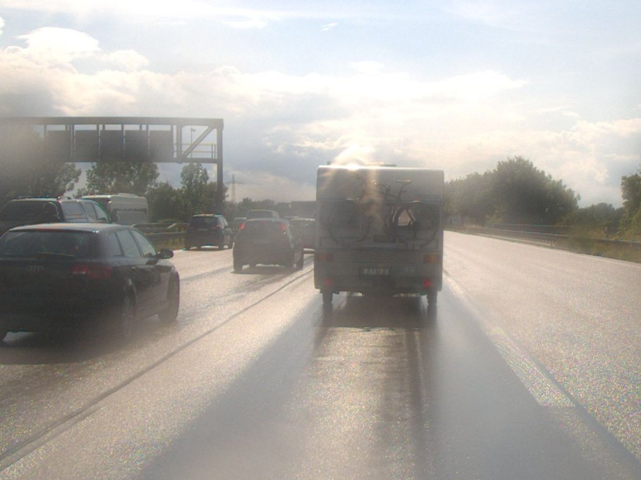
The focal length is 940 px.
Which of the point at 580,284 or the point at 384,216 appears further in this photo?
the point at 580,284

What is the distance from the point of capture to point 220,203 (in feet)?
216

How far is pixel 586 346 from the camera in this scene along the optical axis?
37.6 ft

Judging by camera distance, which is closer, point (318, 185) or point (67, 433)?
point (67, 433)

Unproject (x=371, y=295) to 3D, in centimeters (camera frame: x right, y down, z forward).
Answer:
(86, 88, 1593)

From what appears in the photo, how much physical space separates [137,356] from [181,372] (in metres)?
1.29

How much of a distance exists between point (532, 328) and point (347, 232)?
11.9ft

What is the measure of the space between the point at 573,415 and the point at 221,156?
5966cm

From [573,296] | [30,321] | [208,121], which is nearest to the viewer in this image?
[30,321]

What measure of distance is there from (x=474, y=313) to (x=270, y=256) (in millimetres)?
11273

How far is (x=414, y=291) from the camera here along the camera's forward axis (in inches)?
622

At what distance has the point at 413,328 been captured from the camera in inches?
521

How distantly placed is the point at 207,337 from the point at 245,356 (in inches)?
66.9

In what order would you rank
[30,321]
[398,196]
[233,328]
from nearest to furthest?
1. [30,321]
2. [233,328]
3. [398,196]

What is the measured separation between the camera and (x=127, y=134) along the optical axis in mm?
67189

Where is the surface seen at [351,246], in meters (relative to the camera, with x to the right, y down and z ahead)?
(0.50, 0.11, 15.14)

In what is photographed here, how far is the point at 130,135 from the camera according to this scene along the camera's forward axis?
67.2 metres

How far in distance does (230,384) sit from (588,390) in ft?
10.8

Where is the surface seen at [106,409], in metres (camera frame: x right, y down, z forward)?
(-1.69, 1.28, 7.71)

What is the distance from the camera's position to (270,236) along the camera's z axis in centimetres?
2656

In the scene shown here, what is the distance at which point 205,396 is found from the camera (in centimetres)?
823

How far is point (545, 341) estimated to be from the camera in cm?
1169
